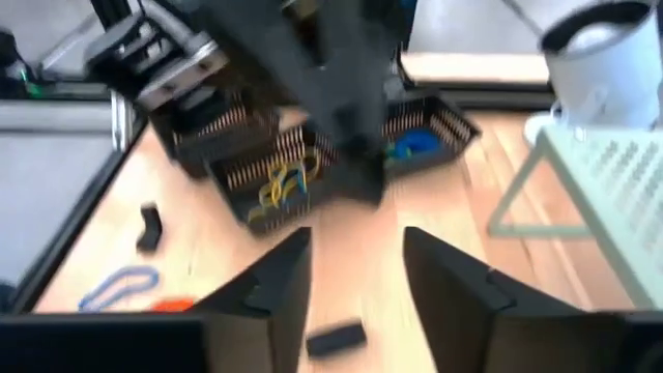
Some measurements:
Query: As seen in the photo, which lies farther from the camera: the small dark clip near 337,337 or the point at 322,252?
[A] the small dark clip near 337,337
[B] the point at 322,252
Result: B
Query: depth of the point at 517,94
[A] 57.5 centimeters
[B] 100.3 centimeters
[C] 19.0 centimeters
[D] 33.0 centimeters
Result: A
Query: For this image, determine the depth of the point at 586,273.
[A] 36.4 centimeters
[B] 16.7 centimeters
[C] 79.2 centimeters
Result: A
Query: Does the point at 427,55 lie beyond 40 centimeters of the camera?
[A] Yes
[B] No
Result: A
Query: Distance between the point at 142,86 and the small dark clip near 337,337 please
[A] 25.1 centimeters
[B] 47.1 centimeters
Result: A
